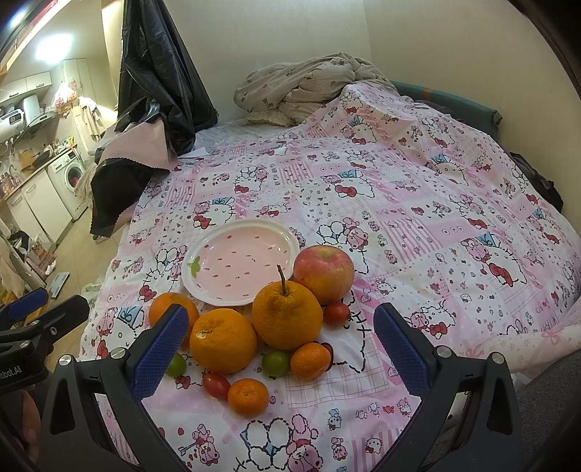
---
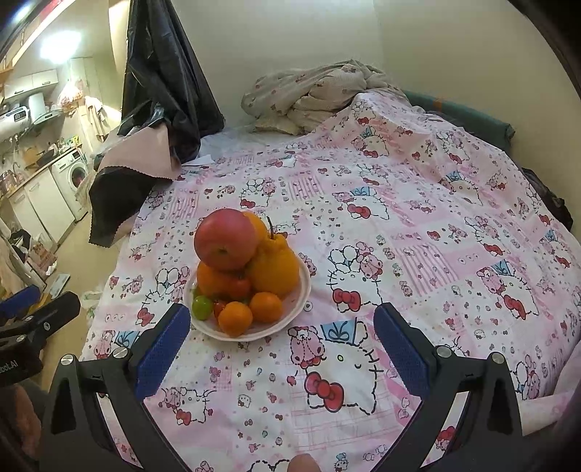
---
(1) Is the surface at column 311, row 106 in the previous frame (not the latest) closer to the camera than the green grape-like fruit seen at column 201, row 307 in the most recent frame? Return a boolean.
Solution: false
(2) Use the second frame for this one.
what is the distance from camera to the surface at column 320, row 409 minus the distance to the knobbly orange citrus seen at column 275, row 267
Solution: about -0.101 m
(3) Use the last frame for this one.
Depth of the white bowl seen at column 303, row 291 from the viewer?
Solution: about 0.320 m
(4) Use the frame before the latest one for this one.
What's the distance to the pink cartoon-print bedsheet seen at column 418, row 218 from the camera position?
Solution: about 0.379 m
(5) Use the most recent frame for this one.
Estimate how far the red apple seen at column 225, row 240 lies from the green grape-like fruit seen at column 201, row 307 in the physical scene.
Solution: about 0.111 m
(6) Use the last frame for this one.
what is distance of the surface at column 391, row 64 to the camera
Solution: about 1.160 m
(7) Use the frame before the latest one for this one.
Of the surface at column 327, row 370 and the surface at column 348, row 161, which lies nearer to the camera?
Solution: the surface at column 327, row 370
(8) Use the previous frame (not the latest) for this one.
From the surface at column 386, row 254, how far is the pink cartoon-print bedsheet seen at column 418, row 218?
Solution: about 0.120 m
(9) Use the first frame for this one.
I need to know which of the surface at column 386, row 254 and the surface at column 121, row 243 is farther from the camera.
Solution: the surface at column 121, row 243
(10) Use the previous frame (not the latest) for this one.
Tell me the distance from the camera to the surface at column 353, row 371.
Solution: about 0.216 m
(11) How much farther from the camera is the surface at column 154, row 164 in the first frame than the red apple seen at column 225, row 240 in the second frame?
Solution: 0.309 m
